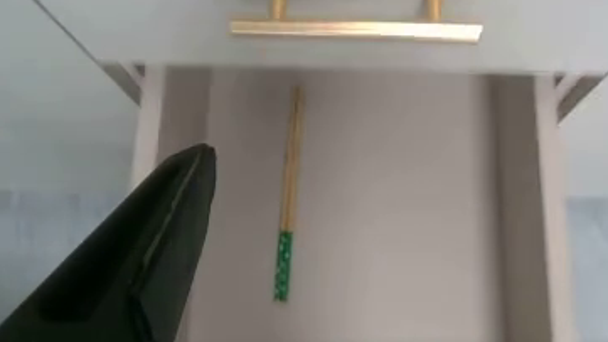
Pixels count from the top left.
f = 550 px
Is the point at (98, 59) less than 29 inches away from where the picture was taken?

yes

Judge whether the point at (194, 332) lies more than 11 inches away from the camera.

yes

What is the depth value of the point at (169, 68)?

~21 inches

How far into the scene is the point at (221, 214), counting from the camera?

~23 inches

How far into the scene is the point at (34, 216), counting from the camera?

~38 inches

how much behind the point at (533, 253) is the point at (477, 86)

~4 inches

